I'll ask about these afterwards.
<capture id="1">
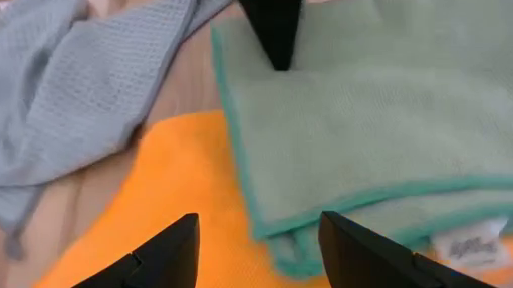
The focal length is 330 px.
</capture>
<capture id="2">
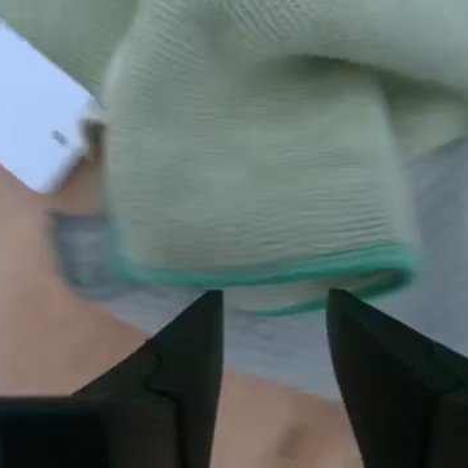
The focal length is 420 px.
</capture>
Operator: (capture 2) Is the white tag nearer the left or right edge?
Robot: left
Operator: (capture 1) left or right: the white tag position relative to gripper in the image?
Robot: right
